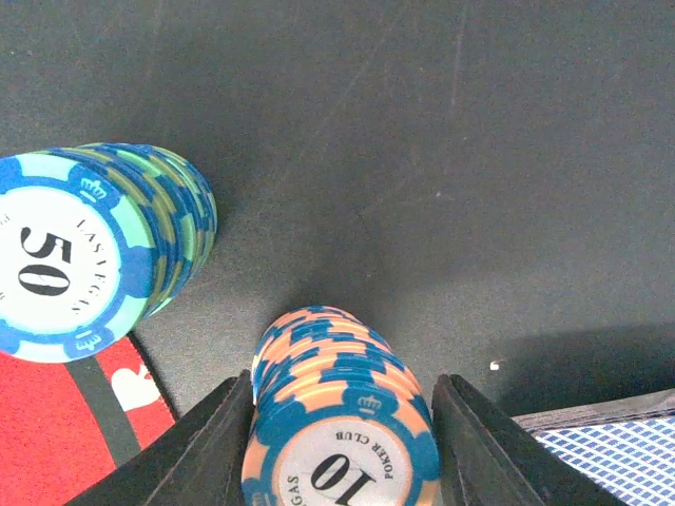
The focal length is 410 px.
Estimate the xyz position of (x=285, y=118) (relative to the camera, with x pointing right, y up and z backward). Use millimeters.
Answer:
(-14, 39, -117)

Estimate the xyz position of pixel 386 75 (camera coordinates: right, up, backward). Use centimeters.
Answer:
(1.5, 5.1, -11.7)

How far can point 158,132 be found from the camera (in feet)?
0.378

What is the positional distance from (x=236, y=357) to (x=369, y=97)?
87 mm

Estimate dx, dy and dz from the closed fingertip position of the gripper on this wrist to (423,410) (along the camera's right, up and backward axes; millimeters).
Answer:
(16, 1, 12)

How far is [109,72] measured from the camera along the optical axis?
0.112m

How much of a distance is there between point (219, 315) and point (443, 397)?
70 mm

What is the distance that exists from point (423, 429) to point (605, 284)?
0.299ft

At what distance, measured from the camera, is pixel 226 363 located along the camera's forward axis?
12.8cm

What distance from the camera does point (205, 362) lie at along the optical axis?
12.7 cm

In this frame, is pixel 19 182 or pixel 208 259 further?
pixel 208 259

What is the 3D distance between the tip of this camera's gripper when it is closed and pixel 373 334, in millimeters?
19

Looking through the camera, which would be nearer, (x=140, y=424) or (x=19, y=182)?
(x=19, y=182)

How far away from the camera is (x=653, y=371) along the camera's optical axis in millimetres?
139

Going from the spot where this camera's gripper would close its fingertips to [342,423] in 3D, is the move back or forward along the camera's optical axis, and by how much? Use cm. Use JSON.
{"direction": "back", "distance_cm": 1.7}

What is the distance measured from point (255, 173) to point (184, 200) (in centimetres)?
3.3

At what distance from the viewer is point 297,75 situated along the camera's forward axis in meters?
0.116

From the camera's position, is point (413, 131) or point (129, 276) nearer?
point (129, 276)

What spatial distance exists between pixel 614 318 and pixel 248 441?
122 millimetres

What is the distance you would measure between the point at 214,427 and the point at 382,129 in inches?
3.52

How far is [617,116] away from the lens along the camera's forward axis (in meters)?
0.124

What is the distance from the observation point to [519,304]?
132 mm

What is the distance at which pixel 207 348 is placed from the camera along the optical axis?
0.126m

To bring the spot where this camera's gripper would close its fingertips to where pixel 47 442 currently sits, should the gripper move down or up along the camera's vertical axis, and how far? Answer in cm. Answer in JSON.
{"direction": "down", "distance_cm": 2.5}

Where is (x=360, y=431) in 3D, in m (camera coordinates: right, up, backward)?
(0.005, -0.034, -0.080)
